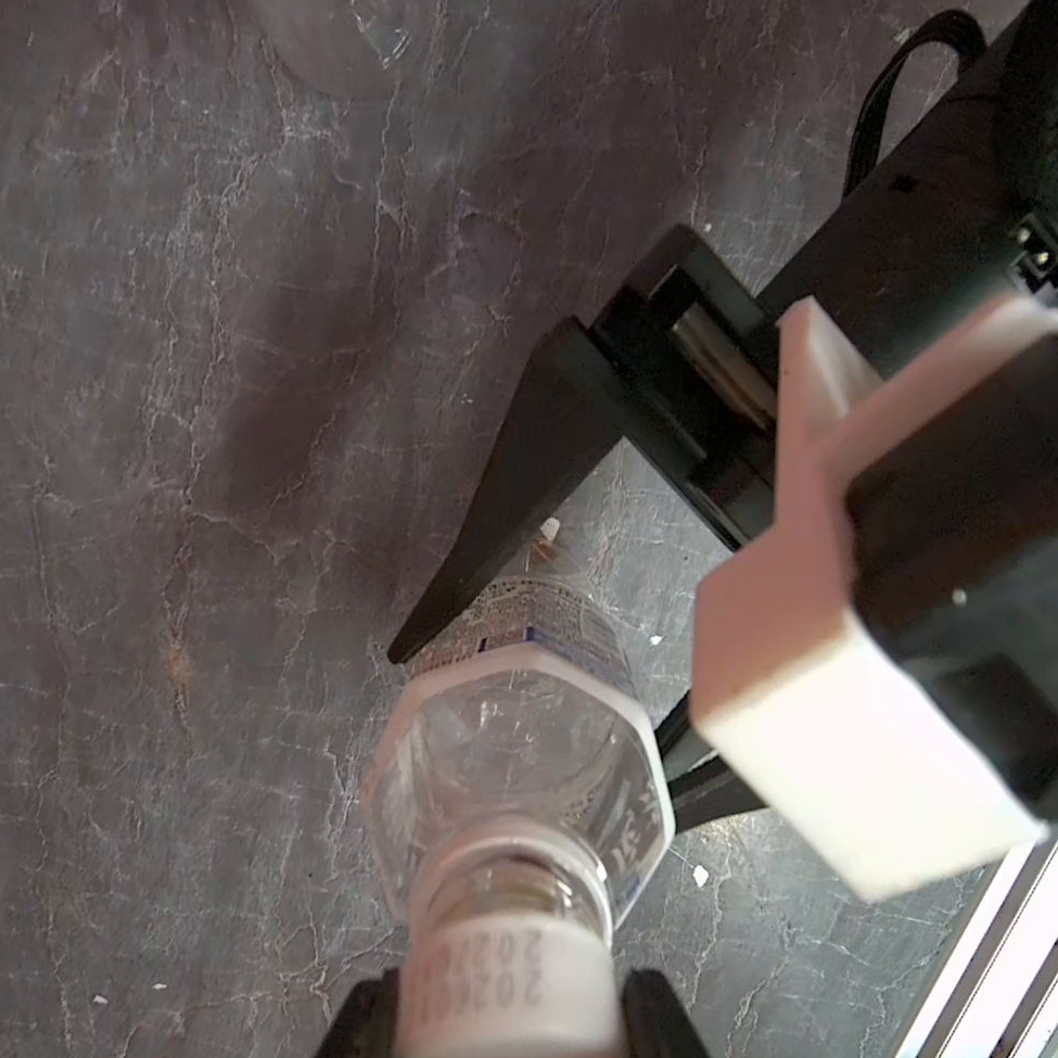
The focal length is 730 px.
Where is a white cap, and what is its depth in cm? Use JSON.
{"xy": [512, 1020], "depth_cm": 7.7}
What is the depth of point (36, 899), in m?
0.332
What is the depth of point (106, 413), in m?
0.302
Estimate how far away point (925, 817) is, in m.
0.073
